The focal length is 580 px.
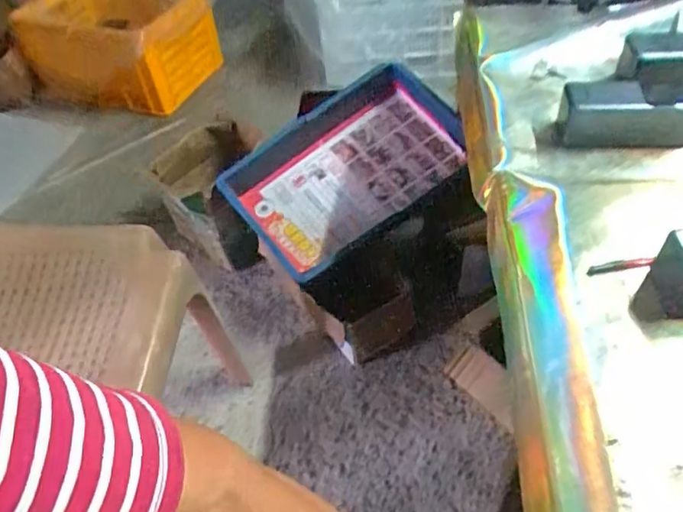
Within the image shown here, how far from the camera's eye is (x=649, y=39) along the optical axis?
2.082 feet

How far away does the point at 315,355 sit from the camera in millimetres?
1048

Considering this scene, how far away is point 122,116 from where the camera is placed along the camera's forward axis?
156.3cm

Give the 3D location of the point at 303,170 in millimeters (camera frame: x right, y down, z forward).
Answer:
(-72, -163, 1096)

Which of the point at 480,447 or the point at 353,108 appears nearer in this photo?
the point at 480,447

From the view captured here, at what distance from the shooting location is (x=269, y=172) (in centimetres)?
111.4

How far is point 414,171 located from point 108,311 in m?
0.611

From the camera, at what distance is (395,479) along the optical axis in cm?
92.9

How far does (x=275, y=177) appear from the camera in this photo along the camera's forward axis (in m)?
1.117

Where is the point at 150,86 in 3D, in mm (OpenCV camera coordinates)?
(-444, -393, 1338)

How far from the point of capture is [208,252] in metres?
1.172

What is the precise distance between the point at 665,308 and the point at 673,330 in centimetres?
1.7

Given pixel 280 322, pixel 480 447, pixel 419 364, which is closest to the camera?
pixel 480 447

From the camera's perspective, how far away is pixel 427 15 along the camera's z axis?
1.450 metres

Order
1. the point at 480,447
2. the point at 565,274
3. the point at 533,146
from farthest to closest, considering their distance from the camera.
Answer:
the point at 480,447 → the point at 533,146 → the point at 565,274

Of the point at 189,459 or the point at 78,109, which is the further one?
the point at 78,109

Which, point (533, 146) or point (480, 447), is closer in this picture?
point (533, 146)

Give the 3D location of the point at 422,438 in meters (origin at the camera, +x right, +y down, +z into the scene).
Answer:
(0.134, 0.301, 0.953)

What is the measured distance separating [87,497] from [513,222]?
445 millimetres

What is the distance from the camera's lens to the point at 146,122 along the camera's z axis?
150.0 cm

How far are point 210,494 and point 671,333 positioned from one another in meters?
0.367

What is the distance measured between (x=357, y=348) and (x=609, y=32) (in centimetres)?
62.6

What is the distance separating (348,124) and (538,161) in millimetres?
539
